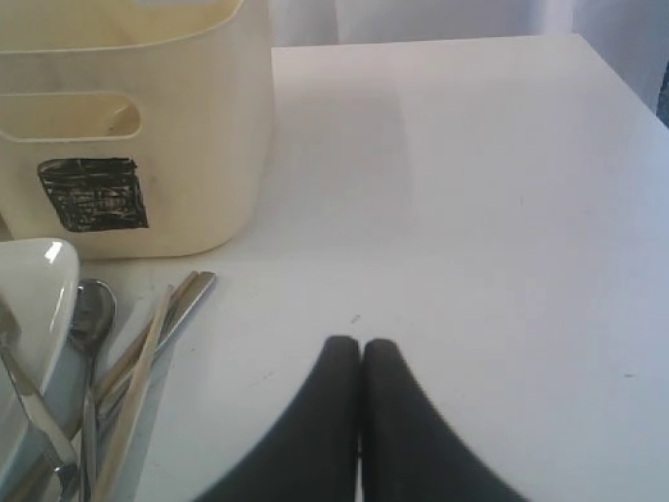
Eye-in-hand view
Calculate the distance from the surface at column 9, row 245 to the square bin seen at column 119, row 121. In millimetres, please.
Roughly 204 mm in a straight line.
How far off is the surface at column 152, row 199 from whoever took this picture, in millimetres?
The depth is 361 mm.
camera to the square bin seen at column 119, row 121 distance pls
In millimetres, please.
Maybe 547 mm.
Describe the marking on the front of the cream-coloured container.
It has a dark, scribbled black patch with a roughly rectangular shape.
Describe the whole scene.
A black gripper points over a mostly empty, pale tabletop. On the left are a large cream-coloured container with a handle opening and, in front of it, part of a white dish. Several utensils lie in and beside the dish, including a metal spoon and some thin sticks or handles.
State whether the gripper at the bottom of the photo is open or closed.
Closed, or very nearly so.
